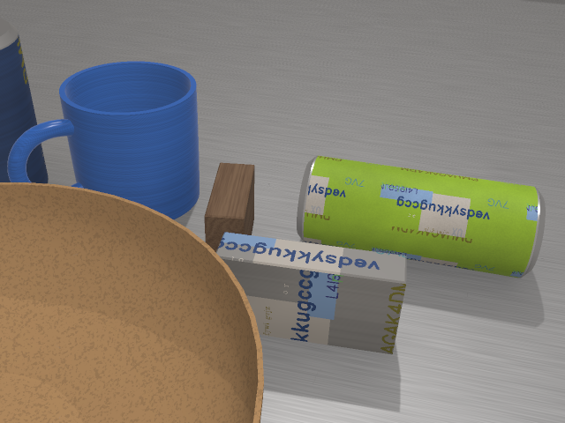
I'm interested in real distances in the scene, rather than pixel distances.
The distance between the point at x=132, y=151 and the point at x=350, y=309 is 16 centimeters.
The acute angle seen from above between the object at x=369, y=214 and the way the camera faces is 78°.
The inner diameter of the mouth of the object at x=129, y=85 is 7 centimeters.
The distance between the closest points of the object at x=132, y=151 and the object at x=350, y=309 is 8 centimeters.
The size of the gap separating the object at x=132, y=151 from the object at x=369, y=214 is 7 centimeters.
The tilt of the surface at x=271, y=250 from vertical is 90°.
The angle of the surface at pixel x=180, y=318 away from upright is 53°.
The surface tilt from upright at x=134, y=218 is 5°.
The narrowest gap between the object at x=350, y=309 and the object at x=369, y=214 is 4 centimeters.
